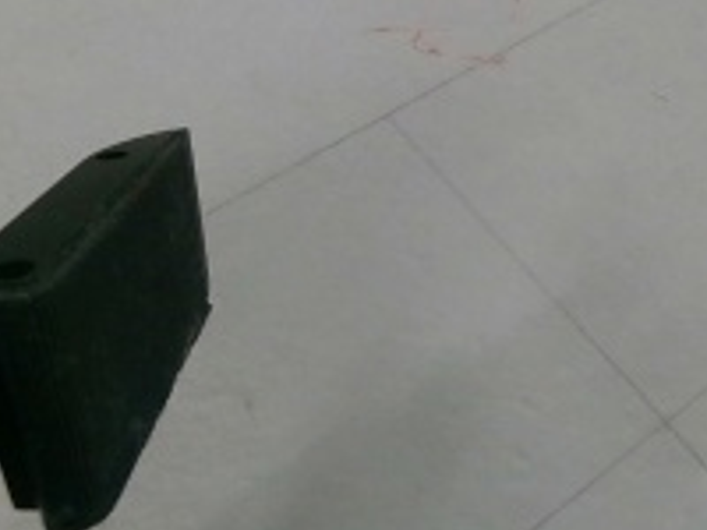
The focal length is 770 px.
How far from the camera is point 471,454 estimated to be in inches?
5.51

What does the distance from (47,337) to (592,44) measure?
15.7cm

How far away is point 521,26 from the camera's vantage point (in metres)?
0.191

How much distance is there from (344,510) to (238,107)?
0.097 m

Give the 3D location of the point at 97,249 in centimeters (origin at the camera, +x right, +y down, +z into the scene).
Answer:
(-2.5, -0.2, 8.0)

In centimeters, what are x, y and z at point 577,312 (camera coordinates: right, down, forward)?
(4.6, 1.0, 15.2)

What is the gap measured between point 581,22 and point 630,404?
0.334 ft

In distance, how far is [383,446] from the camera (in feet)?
0.466

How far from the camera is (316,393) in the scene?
0.487 ft

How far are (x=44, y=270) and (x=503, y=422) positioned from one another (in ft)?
0.305

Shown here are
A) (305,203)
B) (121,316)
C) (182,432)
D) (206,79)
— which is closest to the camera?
(121,316)

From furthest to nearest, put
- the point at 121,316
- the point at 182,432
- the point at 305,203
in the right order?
the point at 305,203
the point at 182,432
the point at 121,316

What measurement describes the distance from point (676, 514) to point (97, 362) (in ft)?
0.339

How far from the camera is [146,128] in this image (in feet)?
0.602

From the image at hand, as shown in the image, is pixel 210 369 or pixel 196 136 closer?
pixel 210 369

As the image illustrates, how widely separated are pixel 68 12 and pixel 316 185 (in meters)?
0.086

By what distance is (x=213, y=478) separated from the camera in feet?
0.466

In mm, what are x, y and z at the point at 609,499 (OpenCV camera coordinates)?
(46, 42, 133)

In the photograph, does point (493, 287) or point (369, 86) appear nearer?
point (493, 287)

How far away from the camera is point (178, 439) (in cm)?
14.6

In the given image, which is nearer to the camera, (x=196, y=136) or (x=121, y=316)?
(x=121, y=316)

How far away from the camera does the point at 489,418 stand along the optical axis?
0.143 meters

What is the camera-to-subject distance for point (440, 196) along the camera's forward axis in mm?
168
